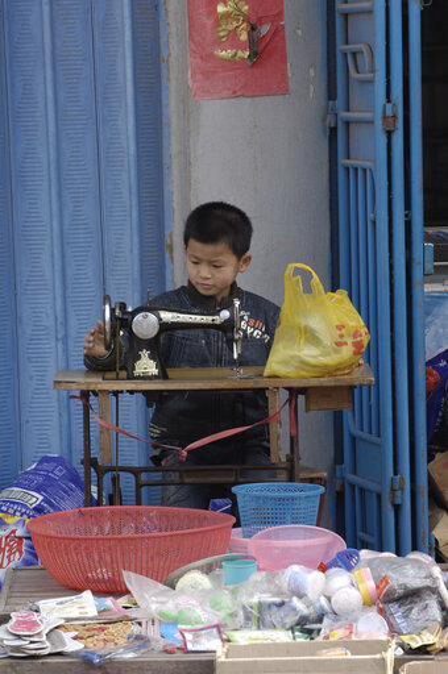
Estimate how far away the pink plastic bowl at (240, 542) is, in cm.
567.0
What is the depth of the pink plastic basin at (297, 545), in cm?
531.6
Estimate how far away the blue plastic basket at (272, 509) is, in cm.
600.7
